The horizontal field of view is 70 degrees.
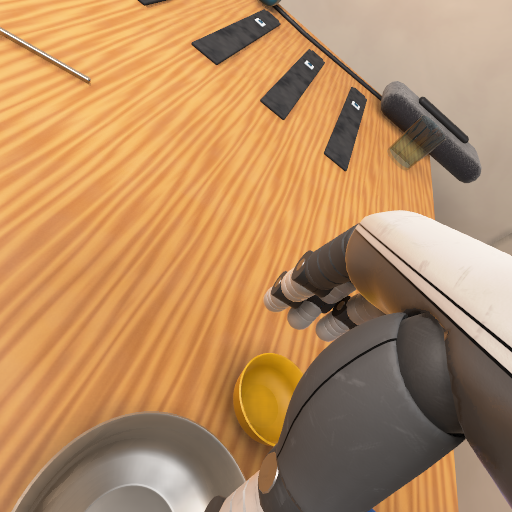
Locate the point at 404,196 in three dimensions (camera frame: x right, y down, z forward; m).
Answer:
(0.373, -0.150, 0.916)

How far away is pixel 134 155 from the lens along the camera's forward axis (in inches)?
19.27

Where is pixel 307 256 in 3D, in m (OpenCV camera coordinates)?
(0.032, 0.000, 0.228)

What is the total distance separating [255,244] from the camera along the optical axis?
524mm

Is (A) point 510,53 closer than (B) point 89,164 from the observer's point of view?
No

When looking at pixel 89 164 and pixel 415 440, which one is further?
pixel 89 164

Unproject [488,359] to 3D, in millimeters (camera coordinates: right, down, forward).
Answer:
(49, 22, 78)

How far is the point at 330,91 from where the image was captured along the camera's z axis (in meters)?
1.038

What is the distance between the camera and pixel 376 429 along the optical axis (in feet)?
0.310

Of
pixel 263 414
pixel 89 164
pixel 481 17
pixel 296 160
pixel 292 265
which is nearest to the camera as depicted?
pixel 263 414

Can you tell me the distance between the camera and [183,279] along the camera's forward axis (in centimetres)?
42.5

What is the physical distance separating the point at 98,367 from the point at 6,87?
1.173 feet

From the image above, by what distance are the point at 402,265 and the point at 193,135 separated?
52.6 cm

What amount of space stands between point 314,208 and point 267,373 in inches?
13.77

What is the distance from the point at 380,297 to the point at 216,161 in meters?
0.489

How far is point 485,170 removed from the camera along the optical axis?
1.573 meters

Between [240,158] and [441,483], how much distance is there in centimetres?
55.1

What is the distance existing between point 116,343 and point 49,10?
53.7cm

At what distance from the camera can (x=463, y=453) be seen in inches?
49.33

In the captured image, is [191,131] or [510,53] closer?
[191,131]

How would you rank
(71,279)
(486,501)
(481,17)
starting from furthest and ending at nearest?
(481,17), (486,501), (71,279)

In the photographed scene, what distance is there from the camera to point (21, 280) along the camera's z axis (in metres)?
0.330

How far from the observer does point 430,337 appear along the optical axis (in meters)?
0.093
